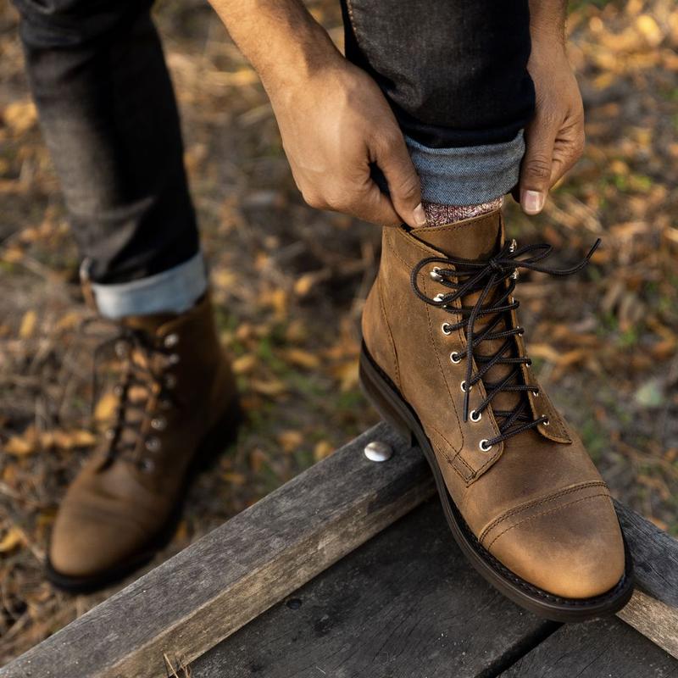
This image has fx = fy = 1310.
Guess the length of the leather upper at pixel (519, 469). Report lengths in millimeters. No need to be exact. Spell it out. three hundred eight millimetres
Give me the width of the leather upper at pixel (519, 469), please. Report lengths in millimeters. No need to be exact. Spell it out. ninety-three millimetres
